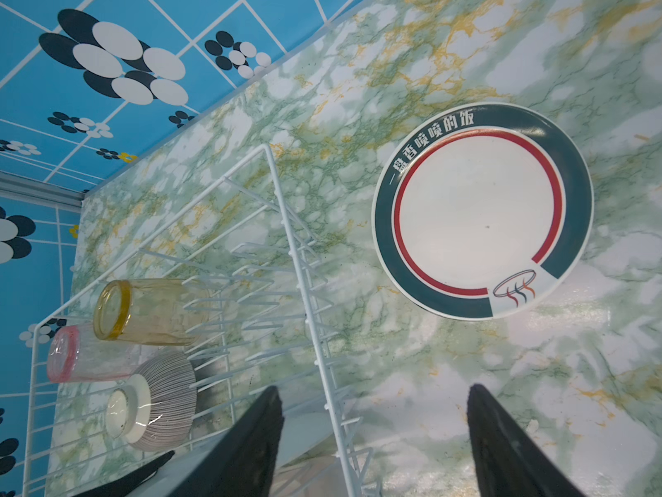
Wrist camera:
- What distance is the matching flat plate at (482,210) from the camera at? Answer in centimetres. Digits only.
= 23.2
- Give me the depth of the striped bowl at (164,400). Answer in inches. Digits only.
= 14.4
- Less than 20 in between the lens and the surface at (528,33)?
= Yes.
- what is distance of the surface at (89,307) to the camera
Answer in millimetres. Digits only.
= 656
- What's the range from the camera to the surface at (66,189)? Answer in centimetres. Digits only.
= 80.3
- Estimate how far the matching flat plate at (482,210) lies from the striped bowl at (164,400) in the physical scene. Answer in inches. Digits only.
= 16.0
